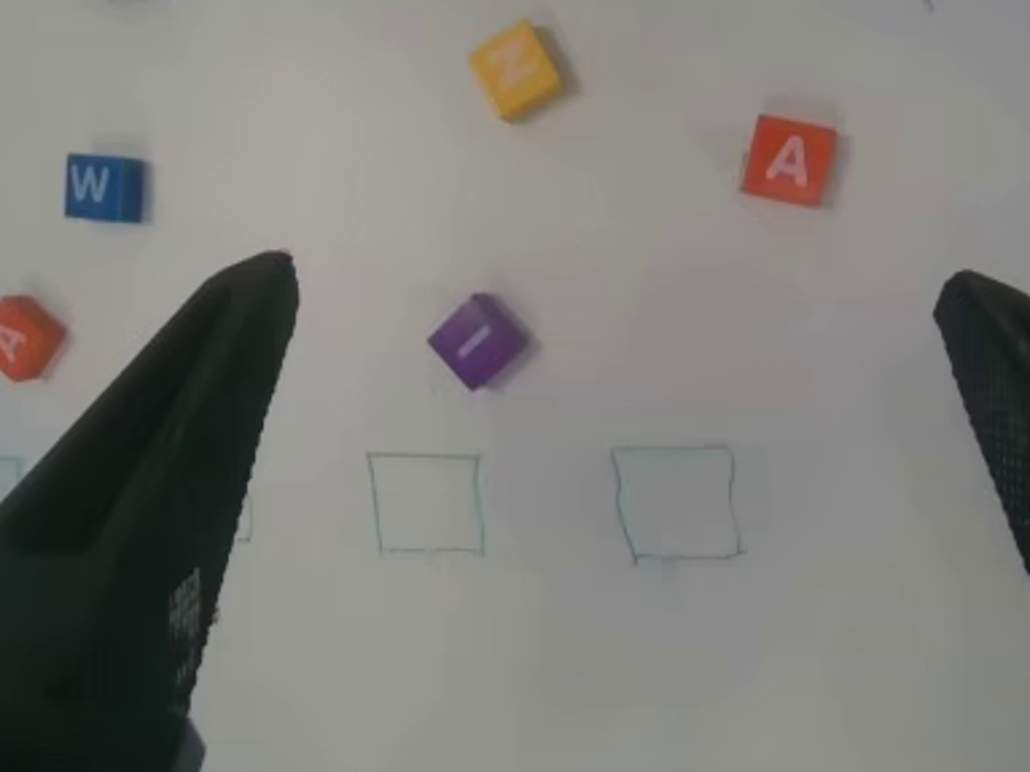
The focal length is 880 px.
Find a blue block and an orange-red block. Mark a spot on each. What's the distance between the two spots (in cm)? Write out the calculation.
Blue block: at (103, 176), depth ~ 39.5 cm
Orange-red block: at (20, 337), depth ~ 40.9 cm
Offset across the image ~ 8.7 cm
Depth offset = 40.9 - 39.5 = 1.4 cm
Total distance = sqrt(offset across the image**2 + depth offset**2) = sqrt(8.7**2 + 1.4**2) = 8.8 cm
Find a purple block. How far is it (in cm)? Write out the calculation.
Location: (480, 342)
Opposite edges: (452, 369), (507, 314)
Apparent span = sqrt((507 - 452)**2 + (369 - 314)**2) = 78 px
Physical span ~ 3.3 cm
Depth = focal length * physical span / apparent span = 880 * 3.3 / 78 = 37.2 cm
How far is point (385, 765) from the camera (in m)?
0.403
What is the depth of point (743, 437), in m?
0.360
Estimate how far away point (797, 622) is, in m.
0.360
